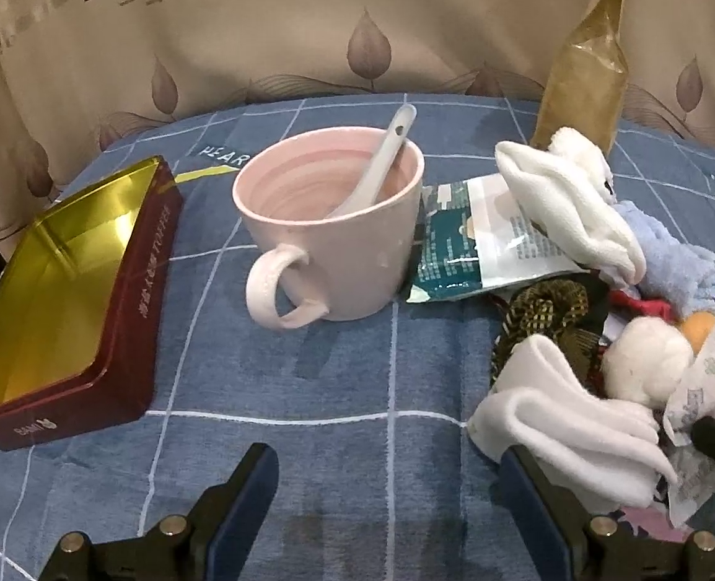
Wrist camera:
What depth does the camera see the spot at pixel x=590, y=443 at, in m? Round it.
0.10 m.
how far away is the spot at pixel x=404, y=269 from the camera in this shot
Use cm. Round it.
21 cm.
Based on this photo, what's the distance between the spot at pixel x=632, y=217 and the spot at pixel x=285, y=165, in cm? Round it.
22 cm.
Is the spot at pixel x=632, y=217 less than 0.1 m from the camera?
No.
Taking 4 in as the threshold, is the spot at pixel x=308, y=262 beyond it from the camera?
Yes.
